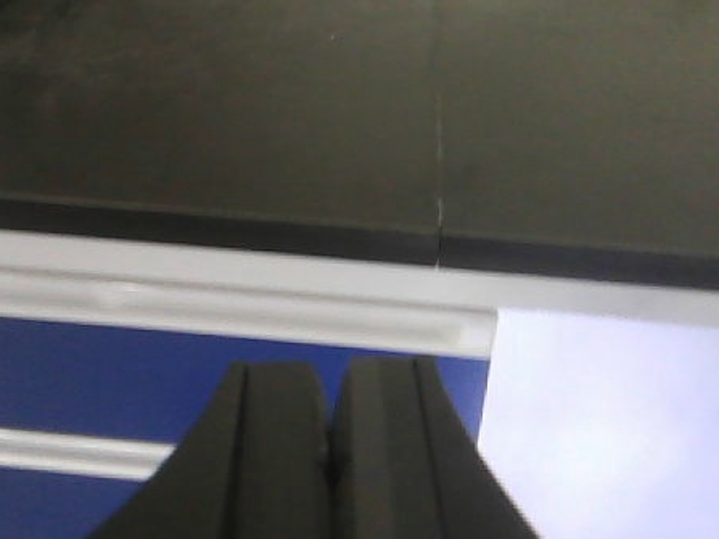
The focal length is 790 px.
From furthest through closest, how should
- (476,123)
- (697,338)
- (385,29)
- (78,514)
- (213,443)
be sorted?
(697,338), (385,29), (78,514), (476,123), (213,443)

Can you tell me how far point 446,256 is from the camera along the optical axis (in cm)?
44.4

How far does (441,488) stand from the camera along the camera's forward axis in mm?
84

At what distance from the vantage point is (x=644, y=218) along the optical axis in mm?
460

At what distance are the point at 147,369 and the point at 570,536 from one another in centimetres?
75.3

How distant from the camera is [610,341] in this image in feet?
2.978

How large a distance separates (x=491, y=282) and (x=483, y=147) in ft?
0.377

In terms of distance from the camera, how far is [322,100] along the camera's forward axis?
573mm

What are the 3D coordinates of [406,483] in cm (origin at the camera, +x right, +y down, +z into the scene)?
(0.5, 2.3, 8.6)

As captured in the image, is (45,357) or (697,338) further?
(697,338)

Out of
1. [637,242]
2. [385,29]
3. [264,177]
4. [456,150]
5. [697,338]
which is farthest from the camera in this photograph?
[697,338]

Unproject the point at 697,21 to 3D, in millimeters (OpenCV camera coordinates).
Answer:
(320, -236, 756)

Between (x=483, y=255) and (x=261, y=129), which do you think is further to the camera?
(x=261, y=129)

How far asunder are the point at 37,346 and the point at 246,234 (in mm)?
194

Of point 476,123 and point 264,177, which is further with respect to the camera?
point 476,123

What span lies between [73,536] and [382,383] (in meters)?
0.625

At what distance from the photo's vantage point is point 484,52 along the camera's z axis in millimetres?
671

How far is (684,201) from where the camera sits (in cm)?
47.9

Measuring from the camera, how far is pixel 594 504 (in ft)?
3.460

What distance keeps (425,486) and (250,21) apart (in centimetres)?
67.9

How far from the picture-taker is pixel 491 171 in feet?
1.632

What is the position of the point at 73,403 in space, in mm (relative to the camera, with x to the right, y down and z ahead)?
(-205, 95, 566)

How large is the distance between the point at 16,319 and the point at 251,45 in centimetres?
29.4
